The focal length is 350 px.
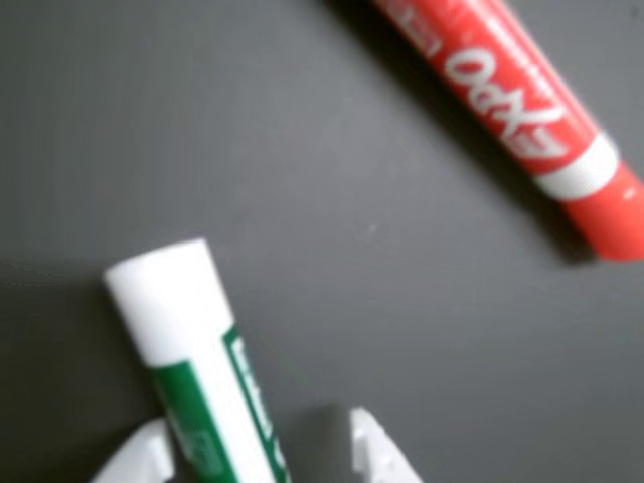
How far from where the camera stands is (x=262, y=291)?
9.3 cm

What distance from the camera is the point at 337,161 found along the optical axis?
3.66 inches

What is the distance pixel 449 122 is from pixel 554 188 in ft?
0.108

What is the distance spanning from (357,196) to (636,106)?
0.098 metres

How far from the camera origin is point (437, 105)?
9.6 cm

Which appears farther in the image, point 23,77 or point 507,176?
point 507,176

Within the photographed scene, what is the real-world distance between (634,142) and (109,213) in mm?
156

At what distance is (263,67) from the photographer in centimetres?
8.6

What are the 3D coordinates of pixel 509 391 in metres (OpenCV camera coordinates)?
(0.060, 0.046, 0.112)

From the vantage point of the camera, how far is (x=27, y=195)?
0.078 meters

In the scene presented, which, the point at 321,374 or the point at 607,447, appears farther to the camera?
the point at 607,447

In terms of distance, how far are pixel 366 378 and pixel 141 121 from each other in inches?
3.54

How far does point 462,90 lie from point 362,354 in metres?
0.075

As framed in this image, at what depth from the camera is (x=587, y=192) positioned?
90 mm

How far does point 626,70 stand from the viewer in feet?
0.352

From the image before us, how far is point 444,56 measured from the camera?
8.1cm

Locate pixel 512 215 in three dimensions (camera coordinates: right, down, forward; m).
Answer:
(0.058, -0.009, 0.105)

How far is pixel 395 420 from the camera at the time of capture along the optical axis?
0.106 m

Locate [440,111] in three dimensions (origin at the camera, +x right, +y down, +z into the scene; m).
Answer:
(0.033, -0.037, 0.097)

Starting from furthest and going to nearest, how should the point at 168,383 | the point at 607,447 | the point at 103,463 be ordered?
the point at 607,447 > the point at 103,463 > the point at 168,383

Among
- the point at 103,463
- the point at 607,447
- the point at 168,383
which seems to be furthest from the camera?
the point at 607,447

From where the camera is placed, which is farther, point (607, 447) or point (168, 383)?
point (607, 447)

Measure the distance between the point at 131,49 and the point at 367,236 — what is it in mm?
72
